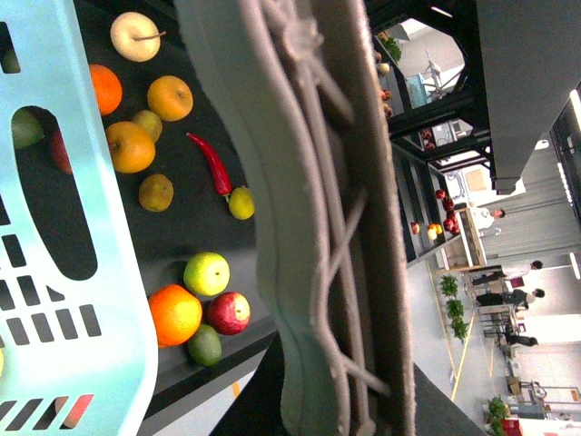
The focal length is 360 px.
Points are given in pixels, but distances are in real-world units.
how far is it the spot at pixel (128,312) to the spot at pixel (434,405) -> ~7.9 inches
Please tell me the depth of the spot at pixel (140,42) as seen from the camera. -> ~23.9 inches
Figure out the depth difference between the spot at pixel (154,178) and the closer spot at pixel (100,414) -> ~15.3 inches
